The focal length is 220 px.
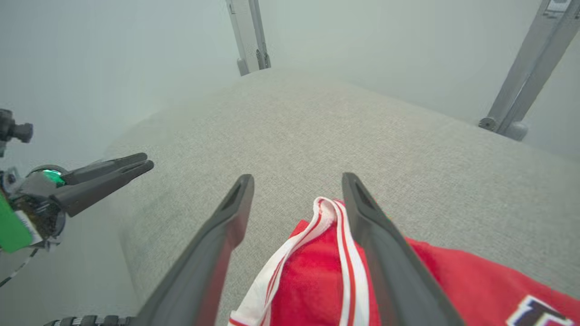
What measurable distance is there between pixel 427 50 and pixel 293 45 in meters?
0.50

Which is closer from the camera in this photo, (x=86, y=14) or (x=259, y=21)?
(x=86, y=14)

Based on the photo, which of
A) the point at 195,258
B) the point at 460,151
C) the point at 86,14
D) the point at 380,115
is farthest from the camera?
the point at 86,14

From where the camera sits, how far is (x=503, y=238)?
0.640 ft

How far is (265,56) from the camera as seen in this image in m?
1.05

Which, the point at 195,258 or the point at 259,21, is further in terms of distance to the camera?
the point at 259,21

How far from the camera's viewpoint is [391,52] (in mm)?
620

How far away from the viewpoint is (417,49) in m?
0.56

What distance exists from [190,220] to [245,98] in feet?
0.94

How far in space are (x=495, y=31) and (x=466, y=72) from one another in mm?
100

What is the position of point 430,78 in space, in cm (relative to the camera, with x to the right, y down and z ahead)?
(37.5, -22.6, 58.2)

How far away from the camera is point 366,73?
715 millimetres

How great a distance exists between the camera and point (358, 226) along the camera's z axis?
0.274 feet

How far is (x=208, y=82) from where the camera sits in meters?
0.94

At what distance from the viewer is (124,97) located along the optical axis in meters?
0.74

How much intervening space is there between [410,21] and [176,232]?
674 millimetres

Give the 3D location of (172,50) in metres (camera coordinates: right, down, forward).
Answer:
(-0.418, -0.405, 0.785)

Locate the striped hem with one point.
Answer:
[326, 213]
